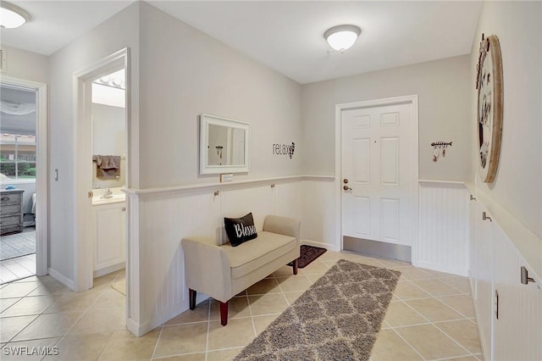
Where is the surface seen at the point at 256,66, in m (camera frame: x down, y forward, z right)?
(-1.36, 3.16, -0.18)

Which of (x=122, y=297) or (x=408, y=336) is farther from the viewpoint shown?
(x=122, y=297)

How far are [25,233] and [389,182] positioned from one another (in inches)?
241

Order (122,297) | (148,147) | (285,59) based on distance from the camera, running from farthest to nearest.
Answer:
(285,59), (122,297), (148,147)

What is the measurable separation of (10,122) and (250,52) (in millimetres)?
5091

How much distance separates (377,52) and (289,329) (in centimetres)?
289

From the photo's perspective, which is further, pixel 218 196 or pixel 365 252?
pixel 365 252

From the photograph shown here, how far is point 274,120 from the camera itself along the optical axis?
354cm

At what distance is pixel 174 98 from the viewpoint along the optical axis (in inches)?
86.0

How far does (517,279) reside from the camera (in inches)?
35.1

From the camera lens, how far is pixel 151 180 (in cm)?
203

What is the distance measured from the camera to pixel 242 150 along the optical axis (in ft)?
9.72

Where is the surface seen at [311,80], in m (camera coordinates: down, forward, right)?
(-1.49, 3.92, 0.60)

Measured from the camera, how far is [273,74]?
3.49 meters

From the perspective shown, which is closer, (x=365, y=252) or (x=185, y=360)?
(x=185, y=360)

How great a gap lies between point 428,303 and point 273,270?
145cm

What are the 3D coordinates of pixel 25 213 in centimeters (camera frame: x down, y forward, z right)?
(65, 514, -477)

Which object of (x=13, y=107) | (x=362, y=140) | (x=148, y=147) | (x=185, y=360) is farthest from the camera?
(x=13, y=107)

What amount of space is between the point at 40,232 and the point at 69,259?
63cm

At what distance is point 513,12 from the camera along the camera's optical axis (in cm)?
115

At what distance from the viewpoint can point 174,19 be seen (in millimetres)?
2186

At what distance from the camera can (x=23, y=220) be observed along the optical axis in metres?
4.94

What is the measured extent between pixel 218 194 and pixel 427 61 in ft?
9.53
